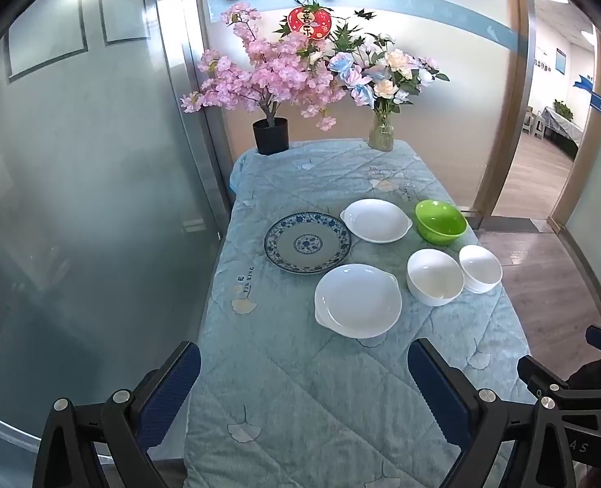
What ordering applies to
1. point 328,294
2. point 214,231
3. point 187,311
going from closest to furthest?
point 328,294
point 187,311
point 214,231

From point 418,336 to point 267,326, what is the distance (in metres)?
0.256

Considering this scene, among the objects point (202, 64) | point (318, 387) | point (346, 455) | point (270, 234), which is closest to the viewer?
point (346, 455)

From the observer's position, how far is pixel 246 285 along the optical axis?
46.5 cm

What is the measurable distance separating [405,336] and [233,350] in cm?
28.3

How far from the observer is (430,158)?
1.068m

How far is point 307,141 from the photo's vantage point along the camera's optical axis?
0.915m

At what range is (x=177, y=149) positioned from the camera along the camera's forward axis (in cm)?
83.2

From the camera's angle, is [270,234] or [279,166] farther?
[279,166]

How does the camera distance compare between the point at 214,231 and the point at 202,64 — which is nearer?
the point at 202,64

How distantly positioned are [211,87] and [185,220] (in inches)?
22.25

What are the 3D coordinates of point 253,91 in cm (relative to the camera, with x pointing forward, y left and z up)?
(69.6, 15.0, 49.2)

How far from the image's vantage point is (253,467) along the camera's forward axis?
238mm

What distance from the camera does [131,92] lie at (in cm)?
54.9

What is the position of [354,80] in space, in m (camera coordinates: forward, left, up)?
(0.621, -0.155, 0.486)

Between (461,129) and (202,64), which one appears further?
(461,129)

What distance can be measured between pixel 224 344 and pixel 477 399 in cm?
39.2

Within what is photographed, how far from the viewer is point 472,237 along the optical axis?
0.517 meters

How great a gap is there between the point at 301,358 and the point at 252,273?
7.74 inches

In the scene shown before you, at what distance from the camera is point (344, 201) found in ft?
2.065

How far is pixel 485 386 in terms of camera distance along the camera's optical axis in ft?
0.914

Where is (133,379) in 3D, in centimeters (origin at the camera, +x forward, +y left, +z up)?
(59.3, 54.2, -41.9)

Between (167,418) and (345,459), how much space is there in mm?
302
